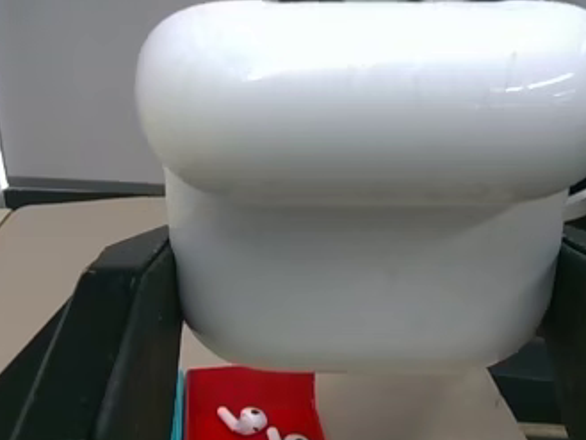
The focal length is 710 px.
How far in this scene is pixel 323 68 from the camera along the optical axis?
7.1cm

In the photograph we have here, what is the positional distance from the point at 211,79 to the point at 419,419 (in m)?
0.33

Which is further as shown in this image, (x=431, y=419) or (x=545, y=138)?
(x=431, y=419)

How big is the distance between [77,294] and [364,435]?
0.31 metres

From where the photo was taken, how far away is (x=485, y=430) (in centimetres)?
35.6

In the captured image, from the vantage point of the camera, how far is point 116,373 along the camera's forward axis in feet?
0.22

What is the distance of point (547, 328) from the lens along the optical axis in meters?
0.10

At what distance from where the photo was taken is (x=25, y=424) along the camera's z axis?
6.2 centimetres

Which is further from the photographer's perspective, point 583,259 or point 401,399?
point 401,399

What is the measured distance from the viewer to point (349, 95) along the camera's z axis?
0.07 metres

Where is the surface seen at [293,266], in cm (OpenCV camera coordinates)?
(0.0, 0.6, 8.7)

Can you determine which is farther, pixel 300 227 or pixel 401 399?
pixel 401 399

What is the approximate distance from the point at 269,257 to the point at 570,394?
42mm

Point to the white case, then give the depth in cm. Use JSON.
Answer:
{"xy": [371, 184], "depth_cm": 7.5}

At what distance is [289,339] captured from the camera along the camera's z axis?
92 mm

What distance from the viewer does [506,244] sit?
8.5 centimetres

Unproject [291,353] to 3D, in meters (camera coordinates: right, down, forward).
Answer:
(0.000, 0.018, 0.094)
